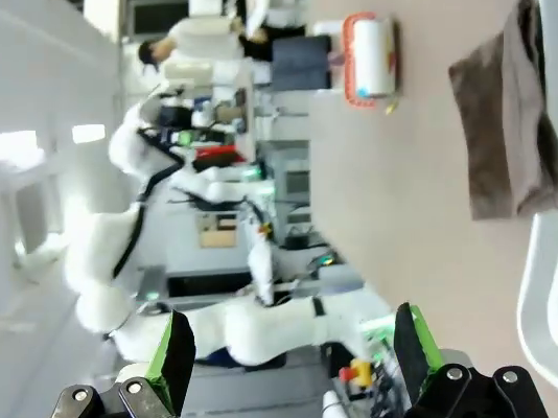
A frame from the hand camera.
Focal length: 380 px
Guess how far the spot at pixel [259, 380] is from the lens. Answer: 141.9 in
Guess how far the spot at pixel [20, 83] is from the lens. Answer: 95.7 in
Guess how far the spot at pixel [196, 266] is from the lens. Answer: 225.7 in
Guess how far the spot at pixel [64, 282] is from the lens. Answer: 122.5 in
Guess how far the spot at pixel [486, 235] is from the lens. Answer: 13.5 in
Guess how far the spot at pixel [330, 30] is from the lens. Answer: 20.3 in
